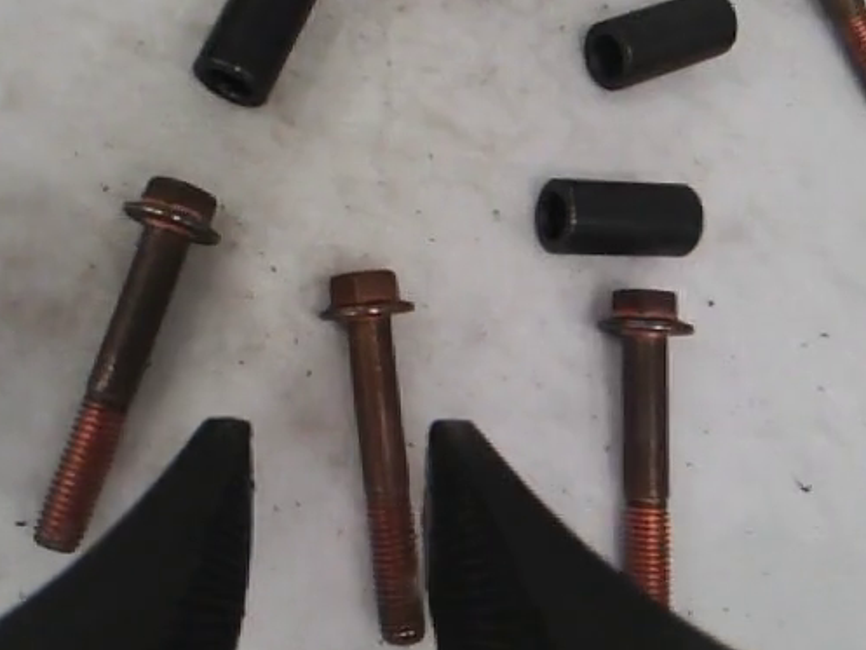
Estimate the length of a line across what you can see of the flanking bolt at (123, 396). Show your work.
Actual size ≈ 6.9 cm
Endpoints: (87, 529), (183, 181)
Size in pixels = sqrt((183 - 87)^2 + (529 - 181)^2) = 361 px
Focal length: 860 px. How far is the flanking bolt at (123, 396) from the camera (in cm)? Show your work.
Depth = focal length * actual size / size in pixels = 860 * 6.9 / 361 = 16.4 cm
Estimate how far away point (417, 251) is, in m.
0.196
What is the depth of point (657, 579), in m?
0.181
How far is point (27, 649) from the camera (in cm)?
6.6
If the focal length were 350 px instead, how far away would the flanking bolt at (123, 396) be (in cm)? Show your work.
Depth = focal length * actual size / size in pixels = 350 * 6.9 / 361 = 6.7 cm
